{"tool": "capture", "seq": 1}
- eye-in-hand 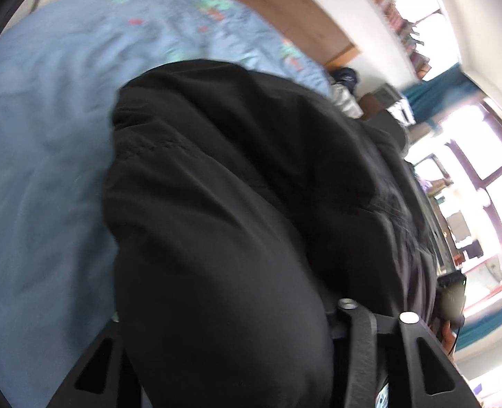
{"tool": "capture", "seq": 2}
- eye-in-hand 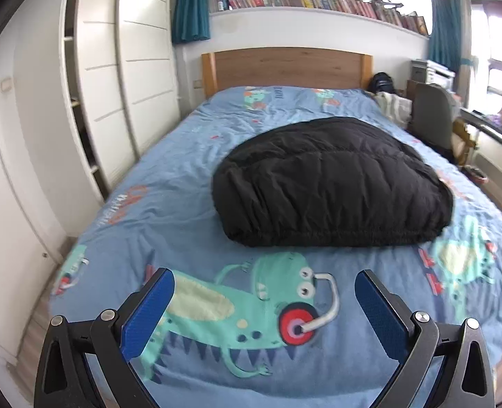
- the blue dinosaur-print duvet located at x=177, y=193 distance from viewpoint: 22 inches.
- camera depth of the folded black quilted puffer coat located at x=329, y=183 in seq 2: 13 inches.
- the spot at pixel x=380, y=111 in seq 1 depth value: 48 inches.
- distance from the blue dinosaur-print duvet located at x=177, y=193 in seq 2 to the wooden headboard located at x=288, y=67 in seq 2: 64 inches.
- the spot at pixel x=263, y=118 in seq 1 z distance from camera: 5 inches.
